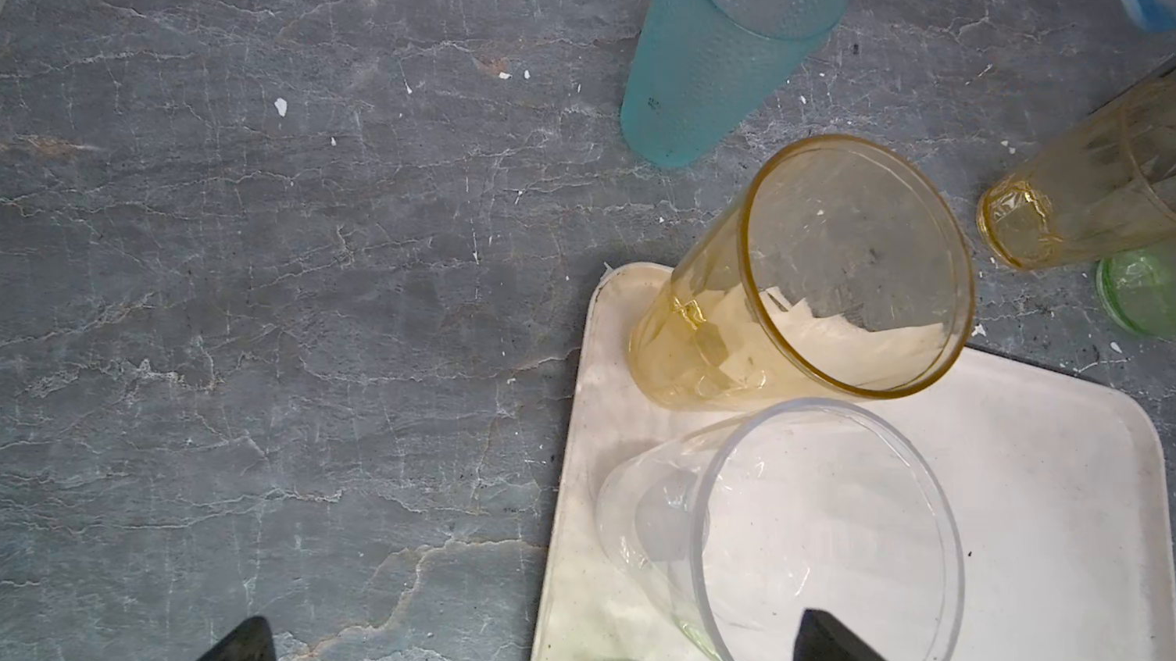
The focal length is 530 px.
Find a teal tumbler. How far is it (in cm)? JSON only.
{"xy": [717, 19], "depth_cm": 21.7}
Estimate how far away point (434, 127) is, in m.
0.31
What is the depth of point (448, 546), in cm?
26.3
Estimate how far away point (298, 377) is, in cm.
26.7
